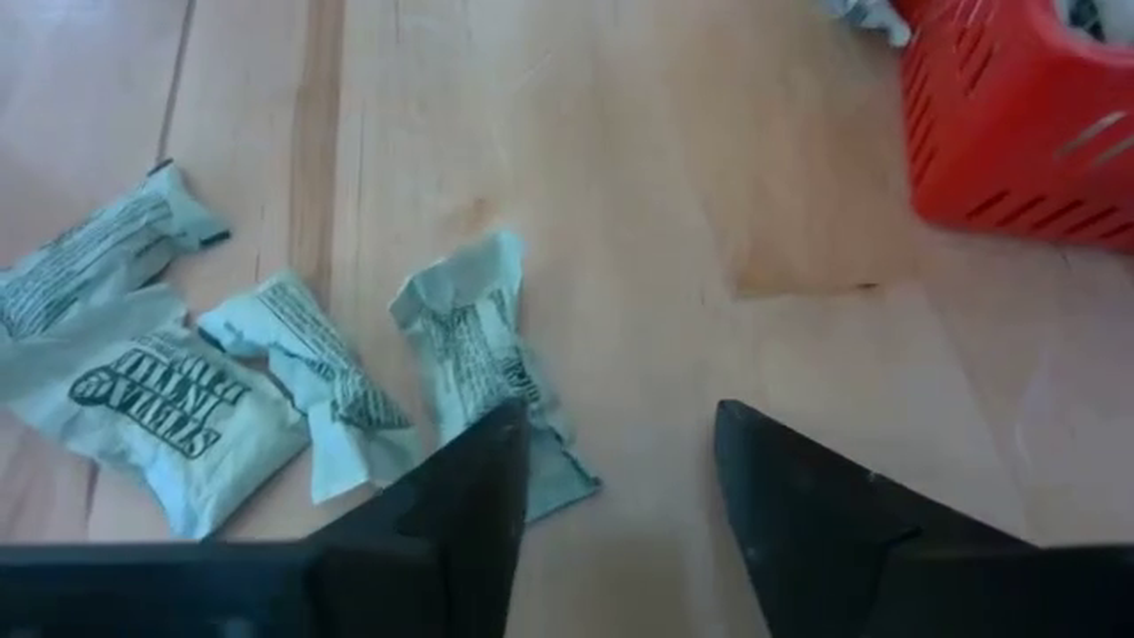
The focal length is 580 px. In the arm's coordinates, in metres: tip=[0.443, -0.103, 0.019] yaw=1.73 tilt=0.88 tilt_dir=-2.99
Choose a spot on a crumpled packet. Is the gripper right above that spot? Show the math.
Crumpled packet: pixel (470, 337)
Going straight down, the gripper lands at: (623, 431)
Offset right in the picture ≈ -0.031 m
Offset up in the picture ≈ 0.017 m
Picture right, in the arm's axes = (cos(yaw), sin(yaw)) = (cos(1.73), sin(1.73)) = (-0.159, 0.987)
Picture up, in the arm's axes = (-sin(yaw), cos(yaw)) = (-0.987, -0.159)
Move = offset right × picture right + offset up × picture up = -0.031 × (-0.159, 0.987) + 0.017 × (-0.987, -0.159) = (-0.012, -0.033) m
New position = tip + move = (0.443, -0.103) + (-0.012, -0.033) = (0.431, -0.136) m
Distance to move = √((-0.012)² + (-0.033)²) = 0.035 m
Lined up (within 0.02 m)? 0.035 ≥ 0.02, so no
